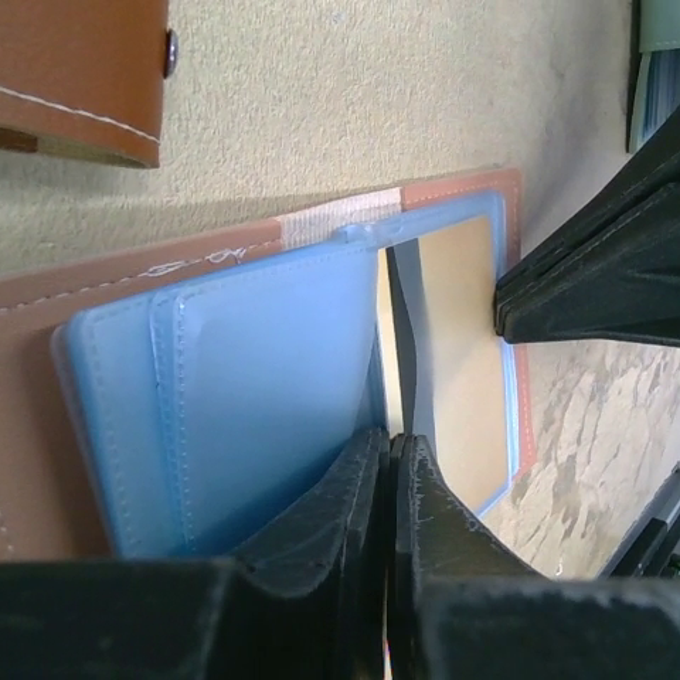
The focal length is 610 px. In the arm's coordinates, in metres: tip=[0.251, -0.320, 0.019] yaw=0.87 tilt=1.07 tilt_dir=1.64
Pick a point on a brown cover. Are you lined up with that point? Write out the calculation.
Brown cover: pixel (30, 74)
Where the gripper would land if lowered straight down: (360, 434)
Gap right in the image ≈ -0.078 m
Gap up in the image ≈ 0.068 m
Image right, in the arm's axes = (cos(yaw), sin(yaw)) = (cos(0.87), sin(0.87)) = (0.645, 0.764)
Image up, in the arm's axes = (-sin(yaw), cos(yaw)) = (-0.764, 0.645)
Move = gap right × image right + gap up × image up = -0.078 × (0.645, 0.764) + 0.068 × (-0.764, 0.645) = (-0.102, -0.016) m
Target = tip + move = (0.251, -0.320) + (-0.102, -0.016) = (0.149, -0.336) m
Distance to move = √((-0.102)² + (-0.016)²) = 0.103 m
Lined up (within 0.02 m)? 0.103 ≥ 0.02, so no
